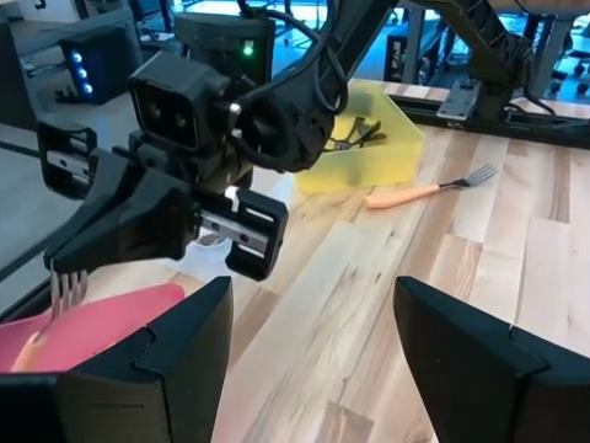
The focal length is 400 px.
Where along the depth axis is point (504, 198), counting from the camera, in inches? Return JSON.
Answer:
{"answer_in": 21.6}
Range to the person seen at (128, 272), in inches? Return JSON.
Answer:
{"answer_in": null}
